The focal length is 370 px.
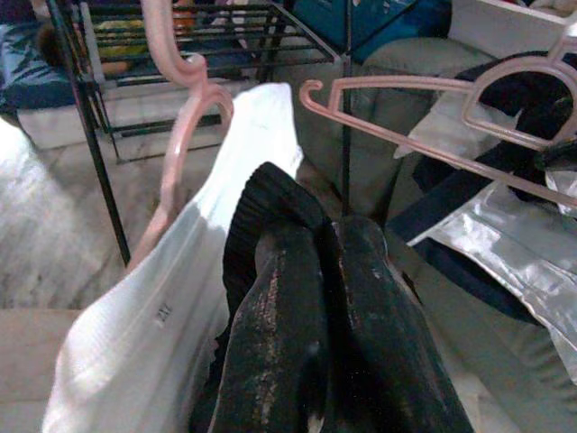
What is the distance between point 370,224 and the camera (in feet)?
0.306

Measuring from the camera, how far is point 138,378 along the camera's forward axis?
5.80 inches

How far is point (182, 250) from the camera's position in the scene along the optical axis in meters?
0.169

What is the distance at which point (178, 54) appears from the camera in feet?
0.467

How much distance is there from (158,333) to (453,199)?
0.384 m

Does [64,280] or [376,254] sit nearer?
[376,254]

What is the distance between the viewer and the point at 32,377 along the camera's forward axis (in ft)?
2.377

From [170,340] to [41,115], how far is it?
3.886 ft

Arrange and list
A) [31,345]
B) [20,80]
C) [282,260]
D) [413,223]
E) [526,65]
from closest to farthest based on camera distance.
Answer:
1. [282,260]
2. [526,65]
3. [413,223]
4. [31,345]
5. [20,80]

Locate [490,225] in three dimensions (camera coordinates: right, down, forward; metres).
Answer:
(0.234, 0.012, 0.431)

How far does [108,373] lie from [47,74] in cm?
123.8

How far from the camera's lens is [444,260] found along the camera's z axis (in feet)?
1.575

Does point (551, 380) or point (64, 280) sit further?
point (64, 280)

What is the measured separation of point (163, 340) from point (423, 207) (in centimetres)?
38.9

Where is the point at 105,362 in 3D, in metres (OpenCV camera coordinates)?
(-0.069, 0.054, 0.134)

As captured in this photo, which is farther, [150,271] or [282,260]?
[150,271]

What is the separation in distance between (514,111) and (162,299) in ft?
1.254

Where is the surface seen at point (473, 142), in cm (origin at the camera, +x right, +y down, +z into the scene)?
(18.8, -7.7, 37.8)

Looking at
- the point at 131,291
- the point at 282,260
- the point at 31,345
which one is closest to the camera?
the point at 282,260

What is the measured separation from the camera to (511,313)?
0.447 meters

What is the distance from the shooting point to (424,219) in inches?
18.50

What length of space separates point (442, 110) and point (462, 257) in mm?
190

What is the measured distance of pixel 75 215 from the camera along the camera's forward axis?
3.215 ft
